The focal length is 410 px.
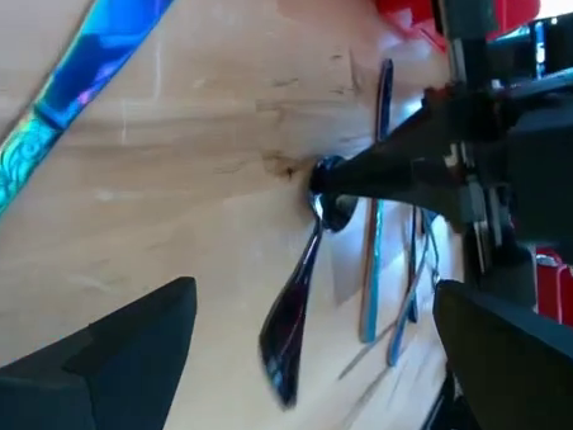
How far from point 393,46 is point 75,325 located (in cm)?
33.1

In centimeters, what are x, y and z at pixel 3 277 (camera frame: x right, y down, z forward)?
(-7.8, 1.7, 10.9)

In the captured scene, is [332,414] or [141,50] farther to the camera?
[332,414]

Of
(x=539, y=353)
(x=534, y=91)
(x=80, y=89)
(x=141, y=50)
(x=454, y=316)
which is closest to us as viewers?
(x=539, y=353)

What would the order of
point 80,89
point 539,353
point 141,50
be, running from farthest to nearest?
1. point 141,50
2. point 80,89
3. point 539,353

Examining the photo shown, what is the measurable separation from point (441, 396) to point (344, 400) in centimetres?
25.6

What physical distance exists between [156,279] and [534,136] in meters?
0.149

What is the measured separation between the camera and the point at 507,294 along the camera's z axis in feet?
0.748

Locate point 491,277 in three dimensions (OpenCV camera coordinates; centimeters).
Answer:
(11.3, 3.5, 23.2)

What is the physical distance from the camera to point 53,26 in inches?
4.77

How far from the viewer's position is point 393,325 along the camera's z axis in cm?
35.4

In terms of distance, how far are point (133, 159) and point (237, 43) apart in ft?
0.269

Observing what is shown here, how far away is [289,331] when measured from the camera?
0.224 m

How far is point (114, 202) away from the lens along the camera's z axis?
13.7 centimetres

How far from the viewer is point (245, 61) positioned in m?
0.195

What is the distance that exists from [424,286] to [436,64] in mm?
245

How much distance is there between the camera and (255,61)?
20.1cm

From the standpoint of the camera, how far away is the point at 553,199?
0.516 ft

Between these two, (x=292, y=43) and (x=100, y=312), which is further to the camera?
(x=292, y=43)

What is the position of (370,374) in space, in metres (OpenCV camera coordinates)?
(0.064, 0.122, 0.315)

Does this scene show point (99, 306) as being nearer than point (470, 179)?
Yes

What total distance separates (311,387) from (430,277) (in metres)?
0.240

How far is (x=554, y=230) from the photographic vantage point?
160 mm
